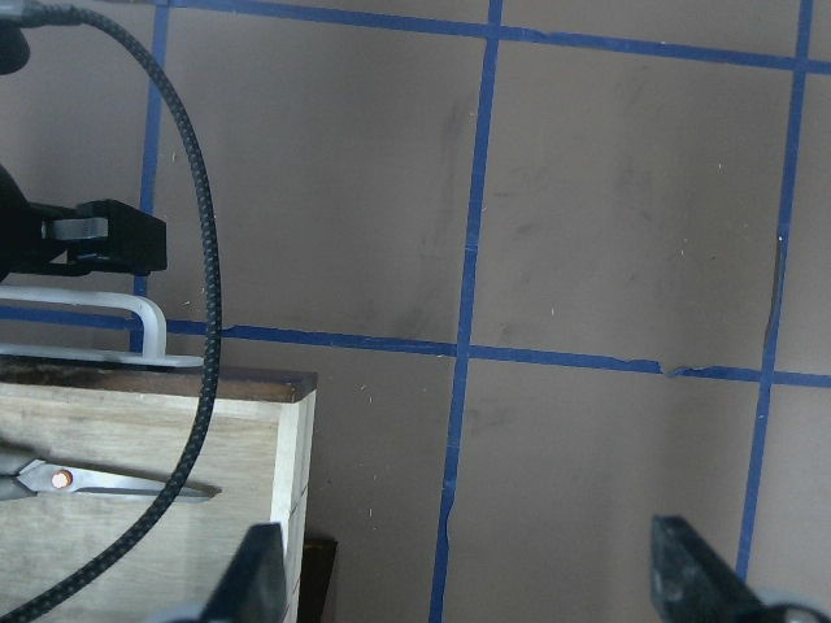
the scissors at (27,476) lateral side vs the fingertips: left
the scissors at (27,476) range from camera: 32.1cm
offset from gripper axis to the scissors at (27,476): 22.2cm left and 4.6cm down
